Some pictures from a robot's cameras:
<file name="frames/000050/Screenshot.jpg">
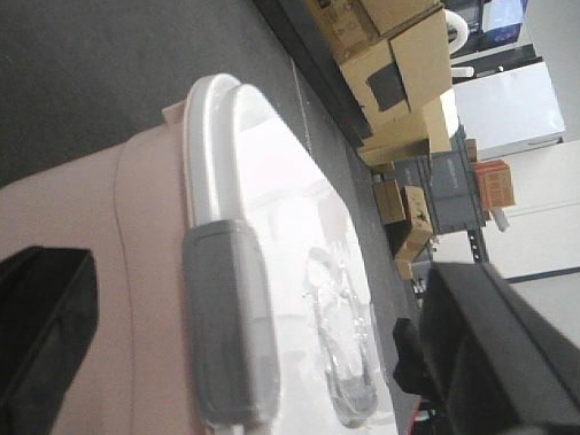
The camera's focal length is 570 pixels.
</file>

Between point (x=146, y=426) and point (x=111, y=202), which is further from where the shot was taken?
point (x=111, y=202)
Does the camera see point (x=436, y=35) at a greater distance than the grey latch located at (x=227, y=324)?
Yes.
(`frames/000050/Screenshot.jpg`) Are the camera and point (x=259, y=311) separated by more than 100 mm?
Yes.
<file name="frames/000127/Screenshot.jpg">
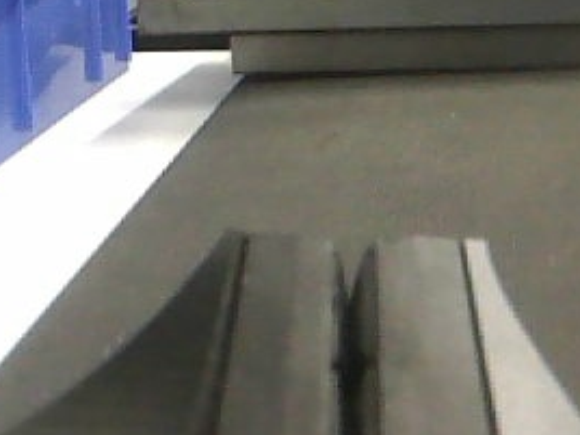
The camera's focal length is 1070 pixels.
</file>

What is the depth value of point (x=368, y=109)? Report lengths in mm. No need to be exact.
895
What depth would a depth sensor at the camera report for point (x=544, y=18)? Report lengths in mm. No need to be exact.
948
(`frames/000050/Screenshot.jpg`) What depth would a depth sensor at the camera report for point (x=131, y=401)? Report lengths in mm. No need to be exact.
218
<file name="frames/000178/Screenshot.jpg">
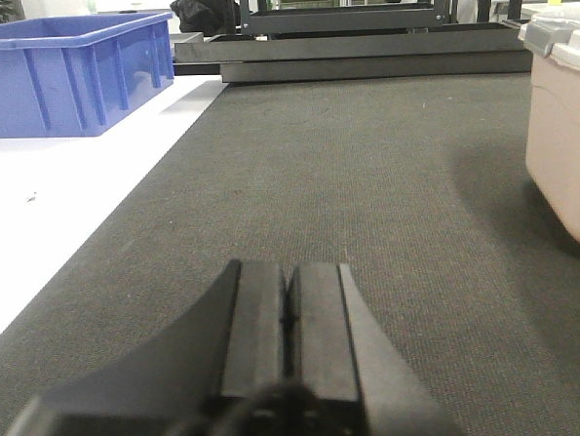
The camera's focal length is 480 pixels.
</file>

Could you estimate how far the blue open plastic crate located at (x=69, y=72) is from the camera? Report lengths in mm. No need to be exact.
732
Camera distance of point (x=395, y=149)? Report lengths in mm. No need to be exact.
601
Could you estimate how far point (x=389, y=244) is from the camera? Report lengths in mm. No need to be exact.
401
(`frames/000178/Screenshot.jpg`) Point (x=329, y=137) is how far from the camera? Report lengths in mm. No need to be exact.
657
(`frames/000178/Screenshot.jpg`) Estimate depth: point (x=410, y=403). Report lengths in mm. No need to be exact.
71
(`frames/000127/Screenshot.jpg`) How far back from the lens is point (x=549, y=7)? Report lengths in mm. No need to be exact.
944
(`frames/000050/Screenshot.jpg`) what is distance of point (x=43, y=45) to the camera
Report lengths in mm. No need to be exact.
387
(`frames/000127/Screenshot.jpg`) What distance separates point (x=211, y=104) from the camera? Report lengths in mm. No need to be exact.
945
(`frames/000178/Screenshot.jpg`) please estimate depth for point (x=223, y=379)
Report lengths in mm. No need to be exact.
72
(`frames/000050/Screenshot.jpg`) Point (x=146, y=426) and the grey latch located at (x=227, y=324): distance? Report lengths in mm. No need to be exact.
48
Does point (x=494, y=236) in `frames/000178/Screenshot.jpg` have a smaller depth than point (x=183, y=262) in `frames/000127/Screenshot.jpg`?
Yes.
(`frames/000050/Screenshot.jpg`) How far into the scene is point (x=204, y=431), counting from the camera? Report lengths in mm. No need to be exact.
201
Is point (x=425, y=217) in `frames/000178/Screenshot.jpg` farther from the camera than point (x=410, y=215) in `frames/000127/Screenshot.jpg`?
No.
